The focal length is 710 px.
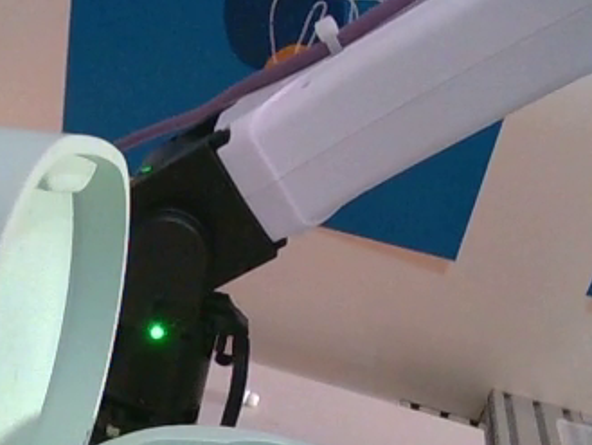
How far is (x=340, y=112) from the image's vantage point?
28.7cm

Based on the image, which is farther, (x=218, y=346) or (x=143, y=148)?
(x=143, y=148)

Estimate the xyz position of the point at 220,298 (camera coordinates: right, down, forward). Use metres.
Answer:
(-0.037, 0.037, 0.340)

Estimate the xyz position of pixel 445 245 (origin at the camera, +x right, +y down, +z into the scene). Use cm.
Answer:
(14.2, 2.4, 69.8)

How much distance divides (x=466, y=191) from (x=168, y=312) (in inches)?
17.09

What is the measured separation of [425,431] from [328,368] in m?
0.151

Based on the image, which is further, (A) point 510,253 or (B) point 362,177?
(A) point 510,253

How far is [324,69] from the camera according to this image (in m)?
0.290

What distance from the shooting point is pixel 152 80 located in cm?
69.6

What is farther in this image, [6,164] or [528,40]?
[528,40]

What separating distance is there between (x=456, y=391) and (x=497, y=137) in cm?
26.7

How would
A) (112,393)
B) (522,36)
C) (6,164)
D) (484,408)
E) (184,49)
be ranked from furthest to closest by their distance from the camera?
(484,408) → (184,49) → (112,393) → (522,36) → (6,164)

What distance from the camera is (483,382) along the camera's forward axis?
73.8cm

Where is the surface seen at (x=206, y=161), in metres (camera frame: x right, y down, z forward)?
(-0.037, -0.024, 0.289)

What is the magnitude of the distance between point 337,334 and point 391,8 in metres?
0.496

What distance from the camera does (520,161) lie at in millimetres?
661

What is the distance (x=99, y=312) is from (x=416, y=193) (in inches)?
23.07

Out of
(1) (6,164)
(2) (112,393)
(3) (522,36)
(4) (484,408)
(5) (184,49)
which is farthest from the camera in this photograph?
(4) (484,408)

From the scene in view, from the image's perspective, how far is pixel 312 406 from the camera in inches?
25.22

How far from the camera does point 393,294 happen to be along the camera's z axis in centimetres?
72.4

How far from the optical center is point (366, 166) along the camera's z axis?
0.968ft

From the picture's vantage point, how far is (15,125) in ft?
2.413

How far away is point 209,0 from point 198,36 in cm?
3.3
